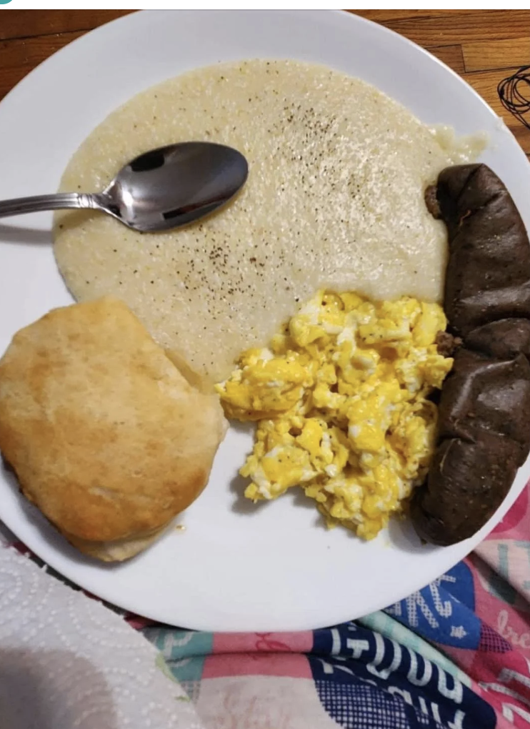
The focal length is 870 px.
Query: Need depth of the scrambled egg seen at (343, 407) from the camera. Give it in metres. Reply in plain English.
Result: It's roughly 0.369 metres from the lens.
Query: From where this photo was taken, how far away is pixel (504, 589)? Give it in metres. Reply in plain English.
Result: It's about 0.418 metres away.
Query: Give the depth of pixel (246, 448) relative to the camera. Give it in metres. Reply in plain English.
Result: The camera is 0.379 metres from pixel (246, 448).
